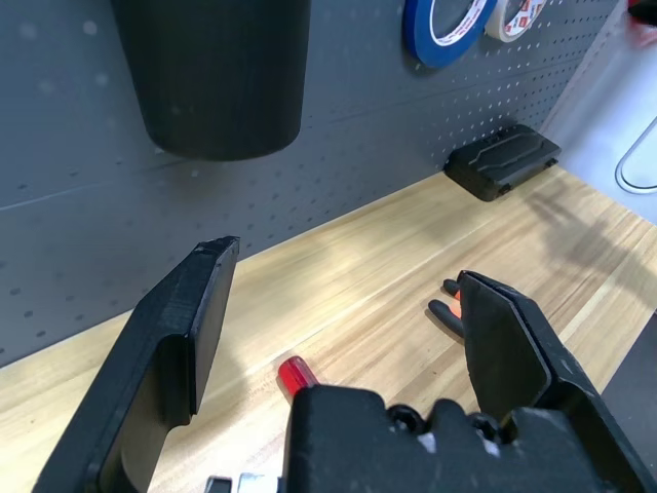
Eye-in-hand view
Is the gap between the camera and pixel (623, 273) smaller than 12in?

no

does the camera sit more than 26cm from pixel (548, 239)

yes

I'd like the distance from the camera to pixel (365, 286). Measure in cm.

The camera is 38.7cm from pixel (365, 286).

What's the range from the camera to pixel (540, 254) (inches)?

The depth is 17.4in.

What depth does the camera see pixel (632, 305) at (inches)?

The camera is 15.7in from pixel (632, 305).

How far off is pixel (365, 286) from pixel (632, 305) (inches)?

It's about 10.6in.

